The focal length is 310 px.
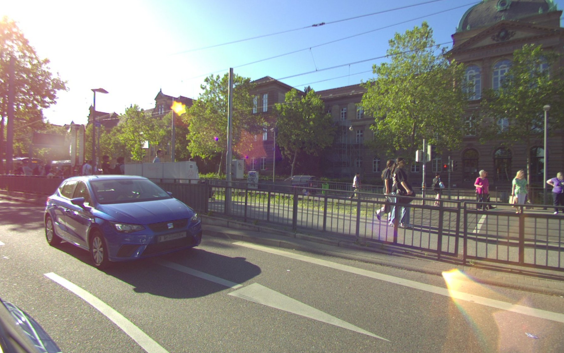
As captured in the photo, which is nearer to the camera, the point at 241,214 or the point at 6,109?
the point at 241,214

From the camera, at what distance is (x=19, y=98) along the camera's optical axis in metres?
22.9

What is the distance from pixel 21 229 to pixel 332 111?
5405cm

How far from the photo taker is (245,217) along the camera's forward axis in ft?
24.2

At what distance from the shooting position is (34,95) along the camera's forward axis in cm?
2379

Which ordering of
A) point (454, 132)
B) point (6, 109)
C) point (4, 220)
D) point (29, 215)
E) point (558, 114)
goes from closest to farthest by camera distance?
point (4, 220) → point (29, 215) → point (558, 114) → point (6, 109) → point (454, 132)

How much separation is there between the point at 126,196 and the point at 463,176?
45.9 meters

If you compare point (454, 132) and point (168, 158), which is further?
point (168, 158)

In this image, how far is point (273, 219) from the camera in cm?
820

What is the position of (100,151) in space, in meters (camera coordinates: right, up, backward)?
(-35.20, 4.69, -59.27)

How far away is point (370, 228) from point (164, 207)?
4.82m

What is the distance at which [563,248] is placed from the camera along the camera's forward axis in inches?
243

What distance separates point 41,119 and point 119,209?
2499 inches

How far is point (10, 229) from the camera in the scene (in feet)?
27.2

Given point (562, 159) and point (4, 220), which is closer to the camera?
point (4, 220)

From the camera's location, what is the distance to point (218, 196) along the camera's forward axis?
803cm

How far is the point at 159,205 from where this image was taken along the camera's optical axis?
18.9 ft

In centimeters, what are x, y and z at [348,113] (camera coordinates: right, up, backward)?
(1203, 1103, -5630)

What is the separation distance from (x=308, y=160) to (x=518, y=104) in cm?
2822

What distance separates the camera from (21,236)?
754 cm

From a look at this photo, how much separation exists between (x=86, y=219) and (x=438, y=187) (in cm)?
1590

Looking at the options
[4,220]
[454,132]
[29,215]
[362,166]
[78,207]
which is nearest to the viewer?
[78,207]

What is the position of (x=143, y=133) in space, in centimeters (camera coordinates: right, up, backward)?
(-1425, 430, -3159)
